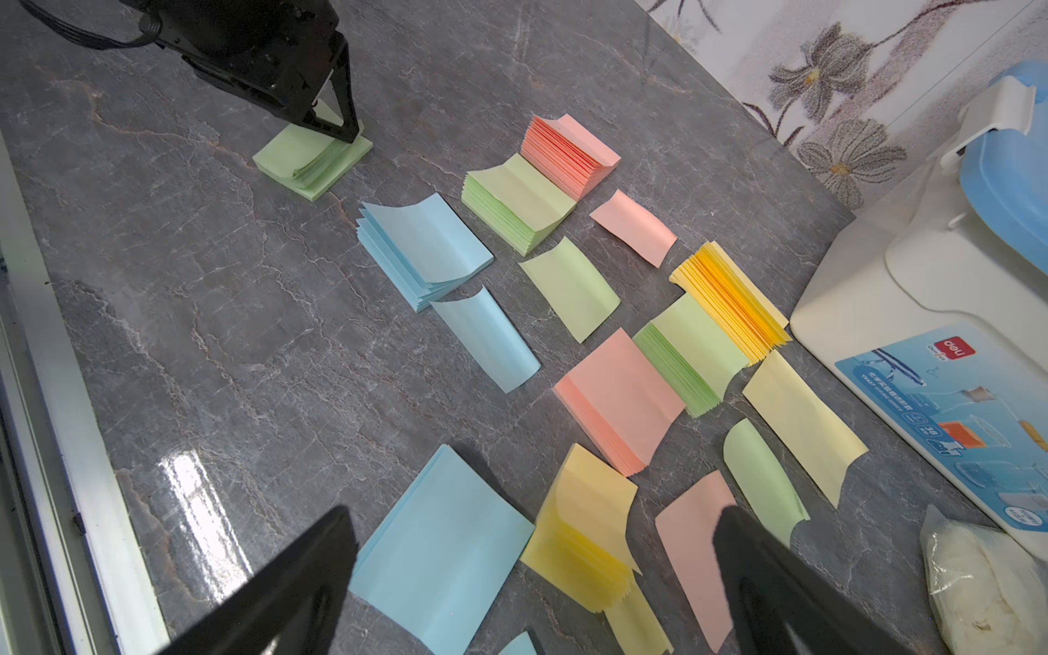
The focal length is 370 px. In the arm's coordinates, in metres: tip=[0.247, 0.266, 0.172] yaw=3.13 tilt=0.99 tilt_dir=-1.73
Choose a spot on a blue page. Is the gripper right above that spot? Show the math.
Blue page: pixel (442, 551)
Spot straight below the gripper: (481, 535)
Offset right in the picture: about -0.022 m
Offset up in the picture: about -0.007 m
Picture right, in the arm's axes = (cos(yaw), sin(yaw)) = (cos(3.13), sin(3.13)) = (-1.000, 0.012)
Picture up, in the arm's axes = (-sin(yaw), cos(yaw)) = (-0.012, -1.000)
Move = offset right * picture right + offset up * picture up = -0.022 * (-1.000, 0.012) + (-0.007) * (-0.012, -1.000) = (0.022, 0.007) m
Goal = tip + move = (0.247, 0.266) + (0.022, 0.007) = (0.269, 0.273) m
Distance to move = sqrt(0.022^2 + 0.007^2) = 0.023 m
Lined up (within 0.02 m)? 0.023 >= 0.02, so no
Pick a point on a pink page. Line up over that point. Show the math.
Pink page: pixel (620, 214)
Spot straight below the gripper: (481, 535)
Offset right in the picture: about 0.122 m
Offset up in the picture: about 0.270 m
Picture right, in the arm's axes = (cos(yaw), sin(yaw)) = (cos(3.13), sin(3.13)) = (-1.000, 0.012)
Picture up, in the arm's axes = (-sin(yaw), cos(yaw)) = (-0.012, -1.000)
Move = offset right * picture right + offset up * picture up = 0.122 * (-1.000, 0.012) + 0.270 * (-0.012, -1.000) = (-0.125, -0.269) m
Goal = tip + move = (0.247, 0.266) + (-0.125, -0.269) = (0.122, -0.003) m
Distance to move = sqrt((-0.125)^2 + (-0.269)^2) = 0.297 m
Already lined up (within 0.02 m)? 0.297 >= 0.02, so no
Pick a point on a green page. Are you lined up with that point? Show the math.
Green page: pixel (755, 467)
Spot straight below the gripper: (481, 535)
Offset right in the picture: about 0.213 m
Offset up in the picture: about 0.046 m
Picture right, in the arm's axes = (cos(yaw), sin(yaw)) = (cos(3.13), sin(3.13)) = (-1.000, 0.012)
Picture up, in the arm's axes = (-sin(yaw), cos(yaw)) = (-0.012, -1.000)
Move = offset right * picture right + offset up * picture up = 0.213 * (-1.000, 0.012) + 0.046 * (-0.012, -1.000) = (-0.214, -0.043) m
Goal = tip + move = (0.247, 0.266) + (-0.214, -0.043) = (0.033, 0.223) m
Distance to move = sqrt((-0.214)^2 + (-0.043)^2) = 0.218 m
Lined up (within 0.02 m)? 0.218 >= 0.02, so no
